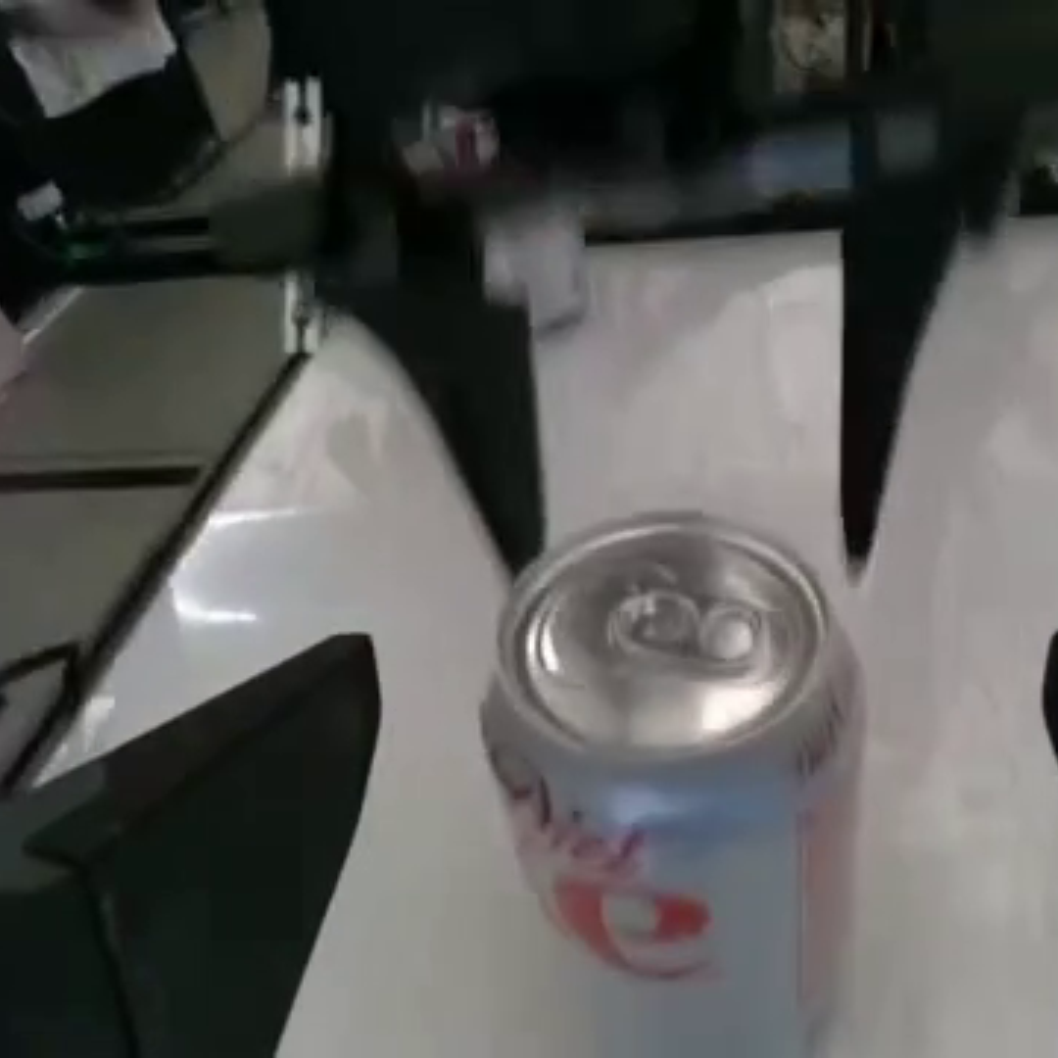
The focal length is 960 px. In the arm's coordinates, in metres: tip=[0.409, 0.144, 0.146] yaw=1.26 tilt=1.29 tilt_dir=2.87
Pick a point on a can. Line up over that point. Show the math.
Can: pixel (686, 783)
Spot straight below the gripper: (738, 821)
Gap right in the image ≈ -0.007 m
Gap up in the image ≈ 0.004 m
Image right, in the arm's axes = (cos(yaw), sin(yaw)) = (cos(1.26), sin(1.26)) = (0.306, 0.952)
Image up, in the arm's axes = (-sin(yaw), cos(yaw)) = (-0.952, 0.306)
Move = gap right · image right + gap up · image up = -0.007 · (0.306, 0.952) + 0.004 · (-0.952, 0.306) = (-0.006, -0.005) m
Target = tip + move = (0.409, 0.144) + (-0.006, -0.005) = (0.403, 0.139) m
Length of the move = √((-0.006)² + (-0.005)²) = 0.008 m
Lined up before the move (within 0.02 m)? 0.008 < 0.02, so yes
